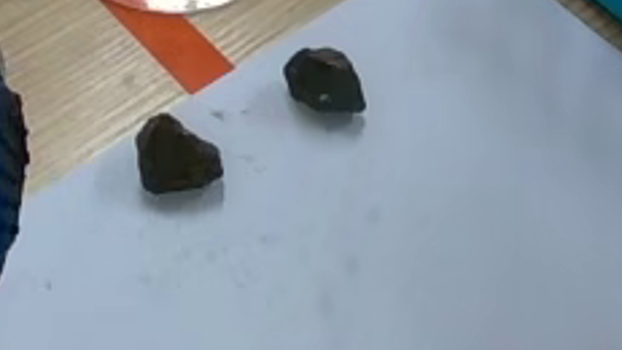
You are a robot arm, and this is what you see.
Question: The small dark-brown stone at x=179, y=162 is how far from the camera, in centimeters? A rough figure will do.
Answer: 33

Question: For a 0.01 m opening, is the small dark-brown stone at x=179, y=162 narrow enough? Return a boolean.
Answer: False

